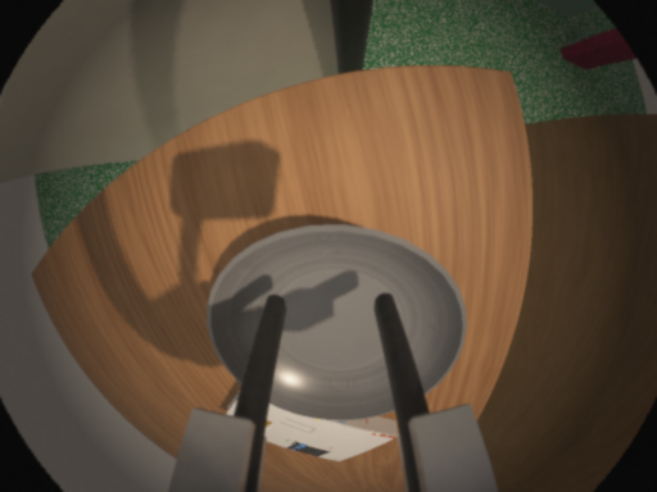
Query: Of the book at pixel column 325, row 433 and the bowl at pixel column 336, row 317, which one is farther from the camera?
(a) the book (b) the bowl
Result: a
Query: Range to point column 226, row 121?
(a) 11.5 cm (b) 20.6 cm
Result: a
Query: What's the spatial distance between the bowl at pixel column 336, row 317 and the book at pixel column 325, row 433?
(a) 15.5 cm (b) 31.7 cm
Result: a
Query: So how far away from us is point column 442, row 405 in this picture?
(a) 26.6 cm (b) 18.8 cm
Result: b
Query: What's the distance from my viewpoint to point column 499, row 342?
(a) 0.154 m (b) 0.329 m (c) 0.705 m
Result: a
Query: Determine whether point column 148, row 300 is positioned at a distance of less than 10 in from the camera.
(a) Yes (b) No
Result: a
